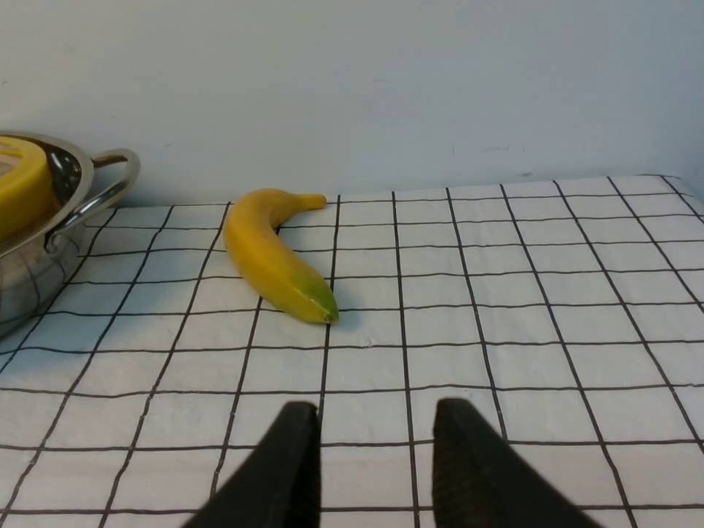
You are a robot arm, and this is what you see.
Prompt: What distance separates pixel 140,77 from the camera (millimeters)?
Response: 533 mm

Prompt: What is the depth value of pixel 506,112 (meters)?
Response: 0.562 m

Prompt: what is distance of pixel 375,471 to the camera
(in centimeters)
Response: 32.6 cm

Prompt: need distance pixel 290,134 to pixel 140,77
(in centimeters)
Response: 12.6 cm

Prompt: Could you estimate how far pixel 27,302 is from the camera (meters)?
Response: 0.426 m

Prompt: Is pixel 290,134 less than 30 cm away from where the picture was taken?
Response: No

